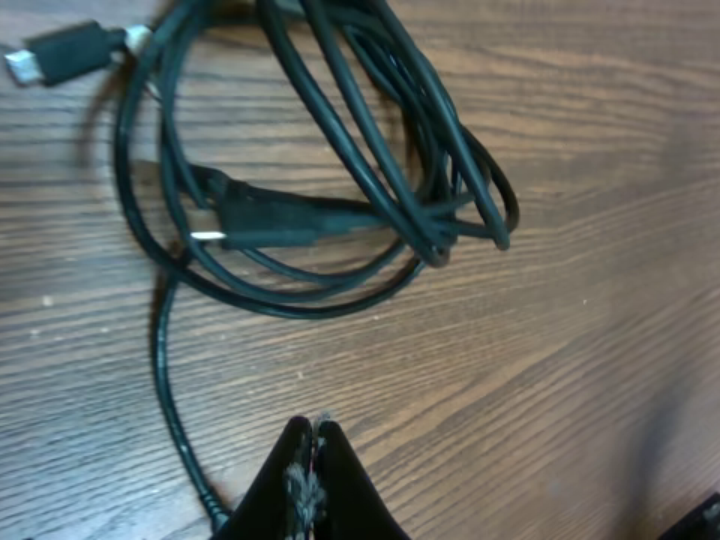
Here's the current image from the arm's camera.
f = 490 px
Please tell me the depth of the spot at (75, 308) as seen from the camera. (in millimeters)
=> Around 149 millimeters
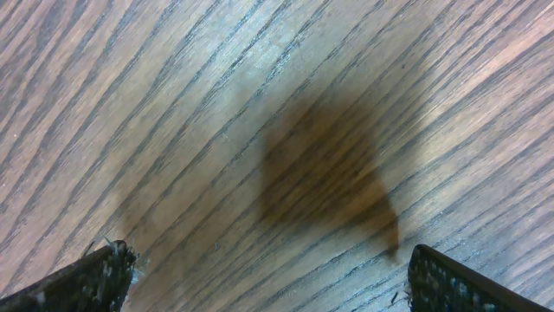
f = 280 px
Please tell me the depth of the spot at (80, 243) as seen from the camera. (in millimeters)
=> Around 115 millimeters
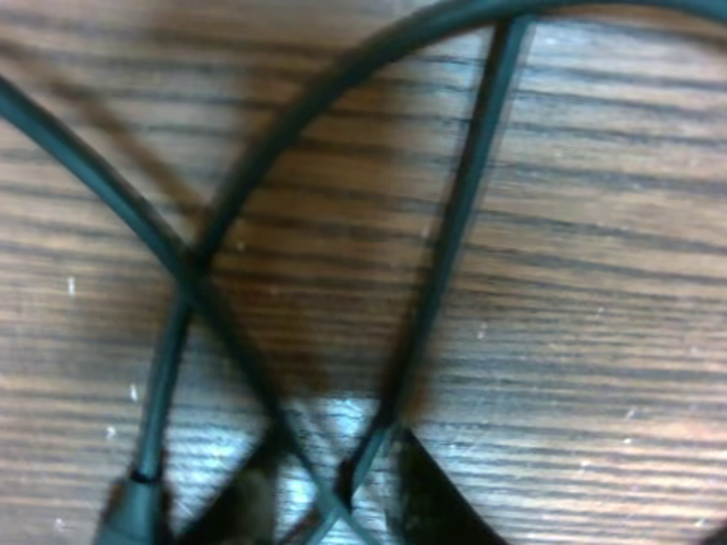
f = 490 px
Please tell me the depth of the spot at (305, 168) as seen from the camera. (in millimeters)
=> Around 78 millimeters
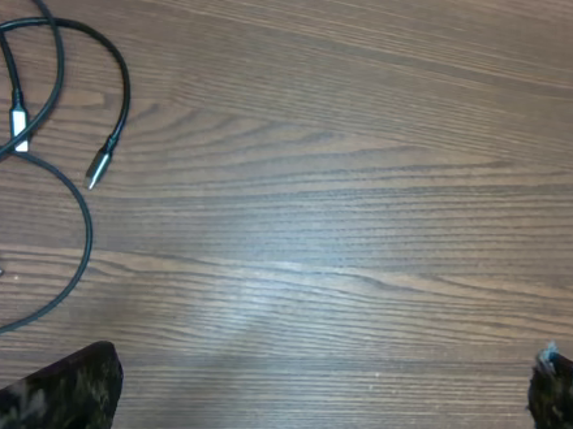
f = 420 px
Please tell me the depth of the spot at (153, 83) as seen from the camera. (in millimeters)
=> Around 357 millimeters
